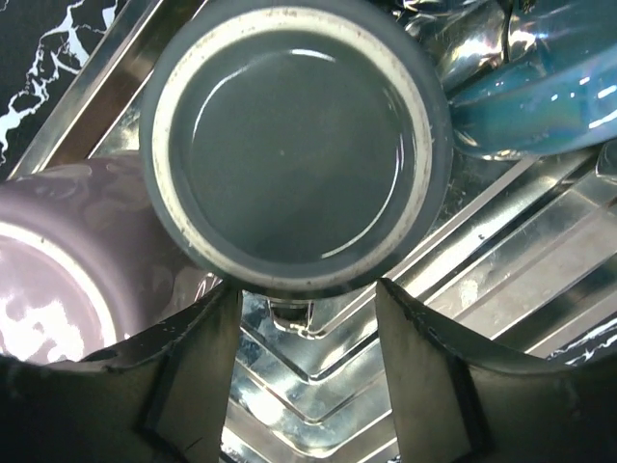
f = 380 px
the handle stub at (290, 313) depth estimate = 13.3 cm.
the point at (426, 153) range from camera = 9.2 cm.
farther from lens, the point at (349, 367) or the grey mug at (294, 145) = The point at (349, 367).
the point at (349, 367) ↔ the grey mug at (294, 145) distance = 16.0 cm.
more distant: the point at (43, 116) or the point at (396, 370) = The point at (43, 116).
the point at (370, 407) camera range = 22.6 cm.
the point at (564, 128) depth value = 8.4 cm.
